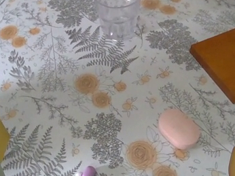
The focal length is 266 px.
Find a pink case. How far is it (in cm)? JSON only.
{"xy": [179, 128], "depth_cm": 36.1}
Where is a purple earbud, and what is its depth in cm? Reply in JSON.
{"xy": [88, 174], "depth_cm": 34.4}
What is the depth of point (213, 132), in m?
0.380
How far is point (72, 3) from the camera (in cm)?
59.4
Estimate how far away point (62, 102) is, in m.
0.432
